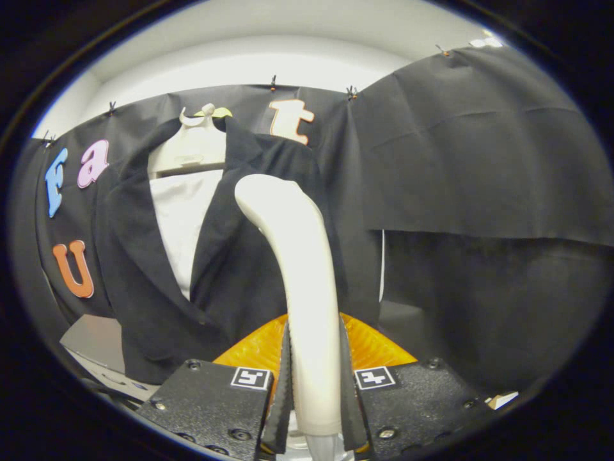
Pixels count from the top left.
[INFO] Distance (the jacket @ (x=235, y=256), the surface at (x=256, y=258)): 1.1 inches
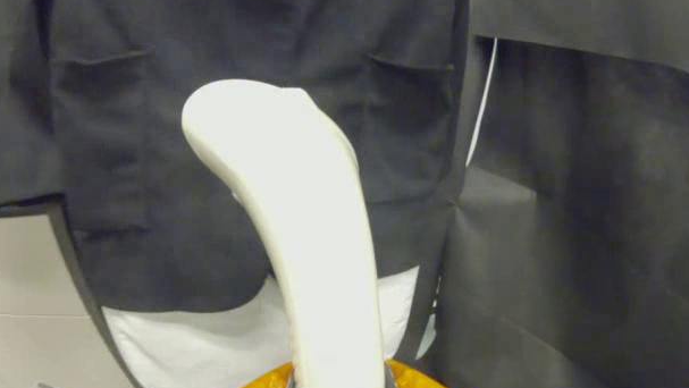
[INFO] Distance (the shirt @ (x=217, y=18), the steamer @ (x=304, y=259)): 9.1 inches
